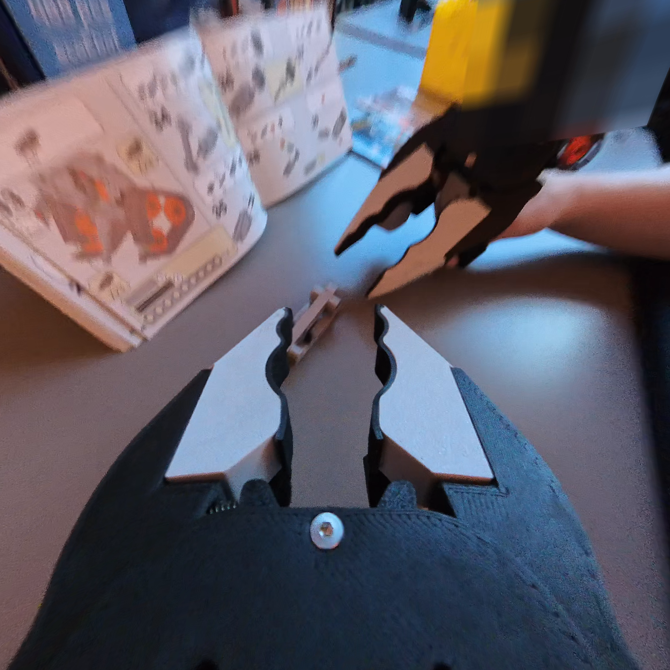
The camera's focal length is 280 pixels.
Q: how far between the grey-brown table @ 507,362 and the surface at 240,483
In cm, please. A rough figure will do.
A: 23
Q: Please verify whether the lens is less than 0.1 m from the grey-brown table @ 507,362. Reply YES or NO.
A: NO
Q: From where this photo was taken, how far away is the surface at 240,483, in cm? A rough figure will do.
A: 6
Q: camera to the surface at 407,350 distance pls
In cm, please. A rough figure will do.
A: 10
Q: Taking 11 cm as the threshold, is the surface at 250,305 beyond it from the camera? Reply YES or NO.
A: YES
